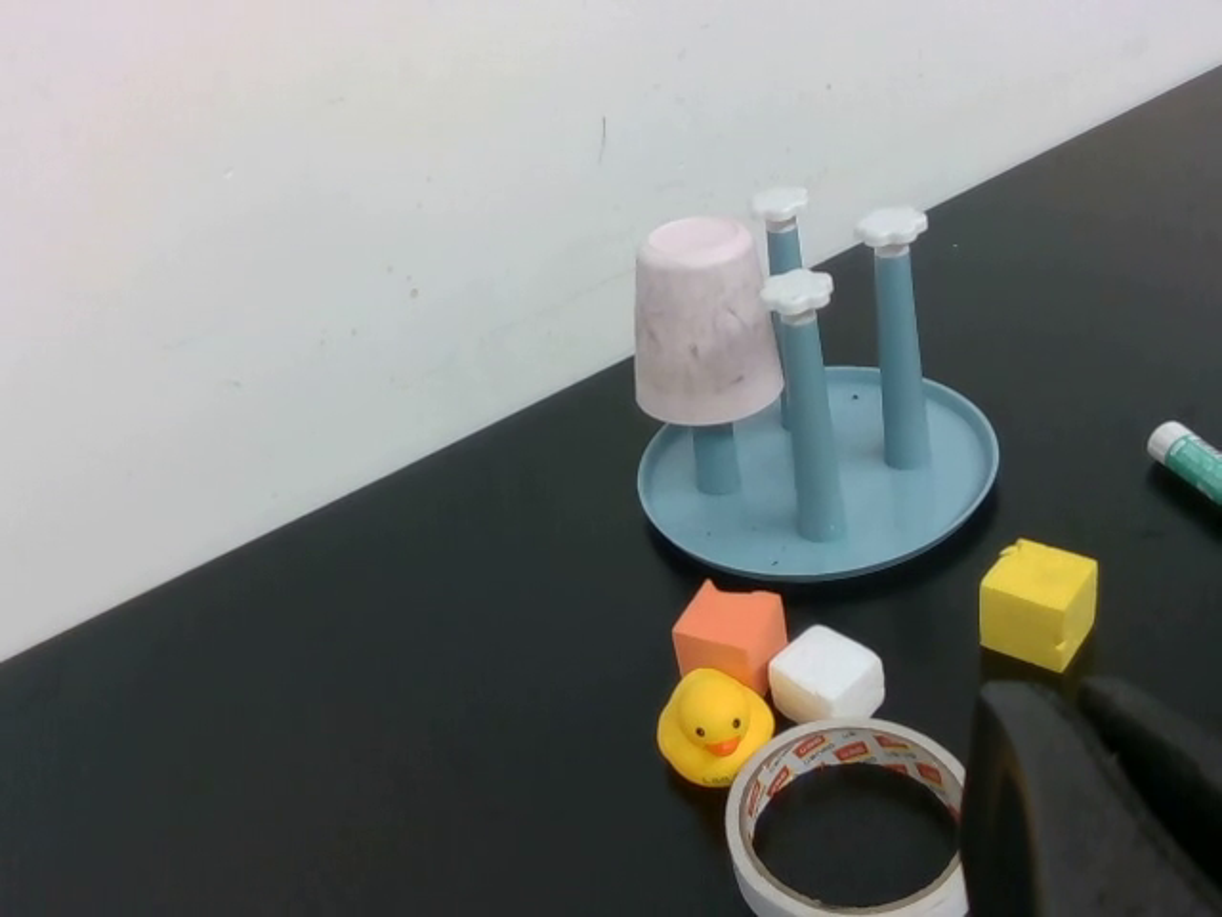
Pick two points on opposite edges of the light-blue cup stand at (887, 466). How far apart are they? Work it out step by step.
True size ≈ 11.9 cm
Edges: (785, 367), (954, 530)
Size in the image = √((954 − 785)² + (530 − 367)²) = 235 px
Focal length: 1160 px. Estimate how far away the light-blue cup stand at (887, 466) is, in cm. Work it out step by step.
Distance from the camera = focal length × true size / size in the image = 1160 × 11.9 / 235 = 58.7 cm
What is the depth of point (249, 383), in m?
0.638
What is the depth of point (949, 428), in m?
0.653
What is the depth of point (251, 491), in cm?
66.1
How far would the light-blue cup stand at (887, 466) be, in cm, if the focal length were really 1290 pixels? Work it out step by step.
Distance from the camera = focal length × true size / size in the image = 1290 × 11.9 / 235 = 65.3 cm
